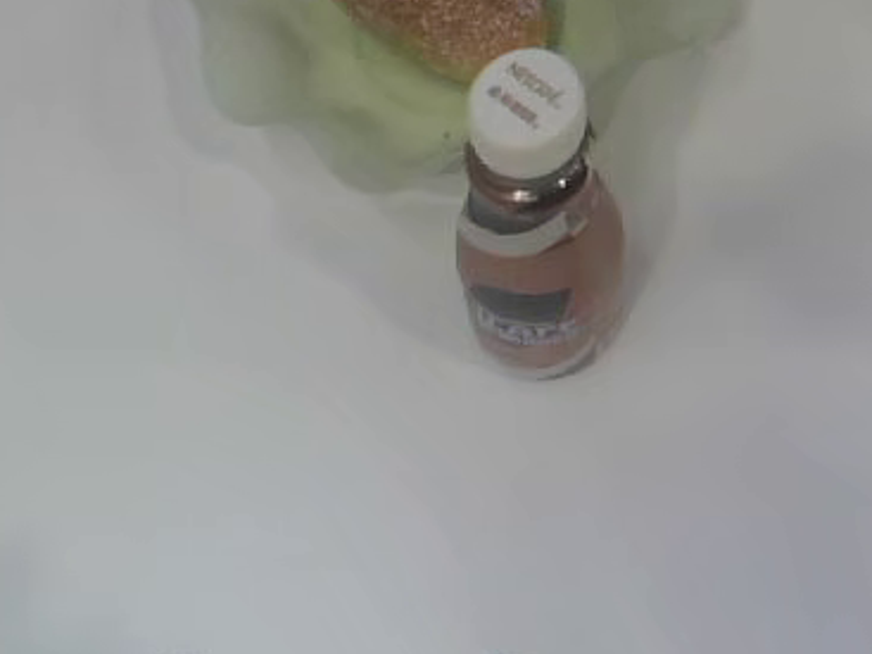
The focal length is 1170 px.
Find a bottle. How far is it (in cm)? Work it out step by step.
Pixel: (538, 227)
Endpoints: (462, 212), (618, 212)
Apparent size = 618 - 462 = 156 px
Real size: about 5.1 cm
Depth = focal length * real size / apparent size = 1170 * 5.1 / 156 = 38.2 cm
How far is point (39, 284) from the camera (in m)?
0.53
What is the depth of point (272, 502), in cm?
47.6
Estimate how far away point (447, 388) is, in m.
0.47
